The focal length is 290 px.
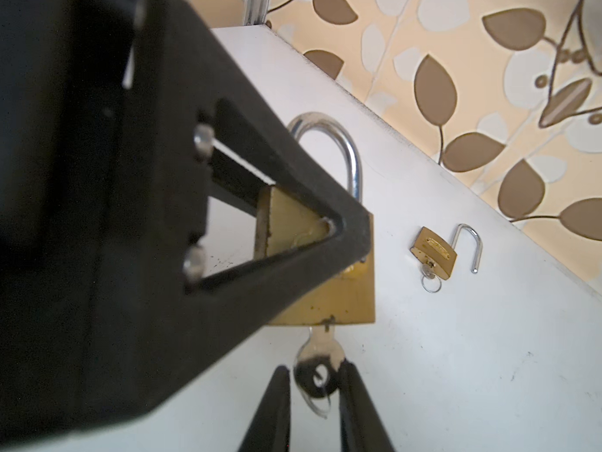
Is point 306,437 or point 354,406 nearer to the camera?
point 354,406

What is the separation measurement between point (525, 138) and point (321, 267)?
1.787 feet

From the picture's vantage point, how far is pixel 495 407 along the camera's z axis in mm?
290

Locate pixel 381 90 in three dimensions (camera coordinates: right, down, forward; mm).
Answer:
(163, -255, 567)

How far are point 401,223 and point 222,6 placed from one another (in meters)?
0.564

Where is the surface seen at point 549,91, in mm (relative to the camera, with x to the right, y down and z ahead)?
(372, -188, 412)

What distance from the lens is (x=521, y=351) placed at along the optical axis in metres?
0.340

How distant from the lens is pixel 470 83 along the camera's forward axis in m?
0.470

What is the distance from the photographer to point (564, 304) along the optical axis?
41.7cm

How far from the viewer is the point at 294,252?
7.5 centimetres

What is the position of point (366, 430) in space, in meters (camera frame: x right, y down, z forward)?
(0.015, 0.043, 0.068)

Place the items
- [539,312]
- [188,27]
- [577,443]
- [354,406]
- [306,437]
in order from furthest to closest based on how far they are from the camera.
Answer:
[539,312] → [577,443] → [306,437] → [354,406] → [188,27]

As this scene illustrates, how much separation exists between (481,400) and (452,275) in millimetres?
135

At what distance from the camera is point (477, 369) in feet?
1.011

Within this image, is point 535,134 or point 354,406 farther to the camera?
point 535,134

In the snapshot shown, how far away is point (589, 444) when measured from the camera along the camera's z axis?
0.978 feet

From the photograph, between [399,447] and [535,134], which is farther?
[535,134]

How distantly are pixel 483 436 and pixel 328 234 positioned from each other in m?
0.300

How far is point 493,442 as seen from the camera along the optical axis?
0.883ft

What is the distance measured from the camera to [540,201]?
48.2 centimetres

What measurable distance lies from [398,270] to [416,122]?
331 mm

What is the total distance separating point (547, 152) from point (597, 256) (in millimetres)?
186

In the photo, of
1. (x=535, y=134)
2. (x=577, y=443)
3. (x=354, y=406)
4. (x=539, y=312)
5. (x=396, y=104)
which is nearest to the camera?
(x=354, y=406)
